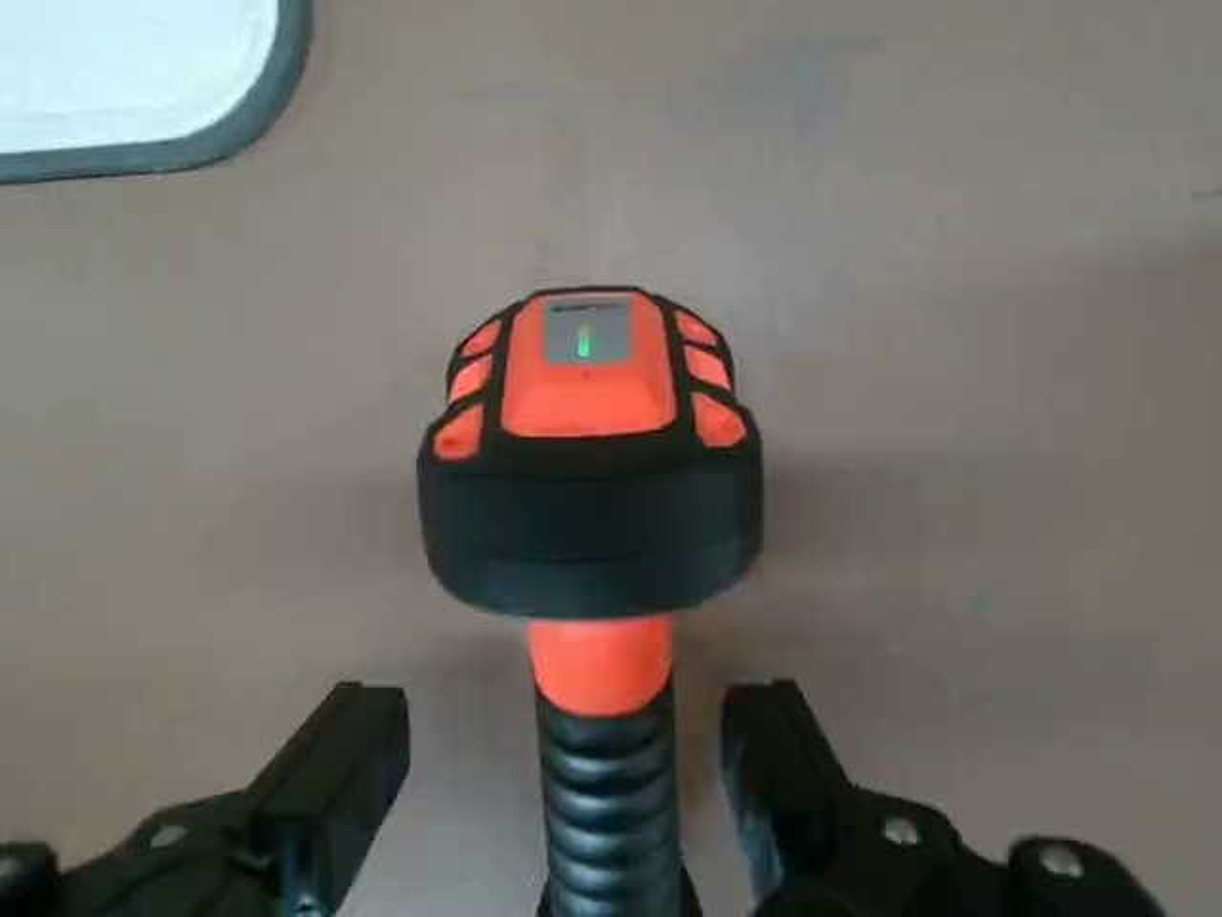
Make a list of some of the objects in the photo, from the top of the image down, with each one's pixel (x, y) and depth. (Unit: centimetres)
- white tray: [88, 86], 21.2 cm
- orange and black flashlight: [590, 470], 12.1 cm

